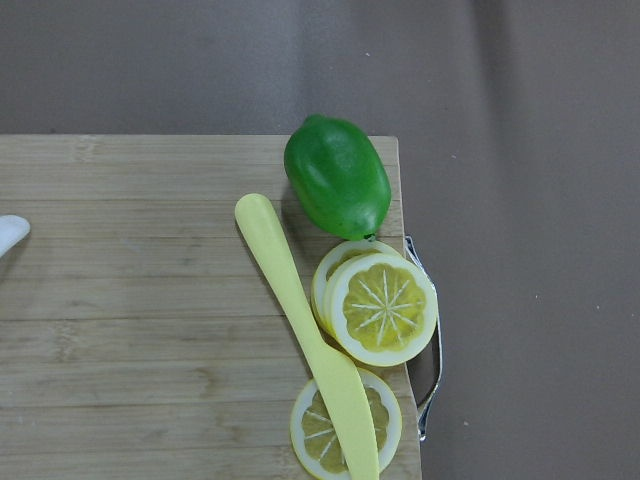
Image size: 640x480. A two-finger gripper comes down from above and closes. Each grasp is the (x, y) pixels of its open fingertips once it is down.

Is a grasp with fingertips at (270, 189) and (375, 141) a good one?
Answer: Yes

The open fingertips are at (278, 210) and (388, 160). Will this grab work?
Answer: Yes

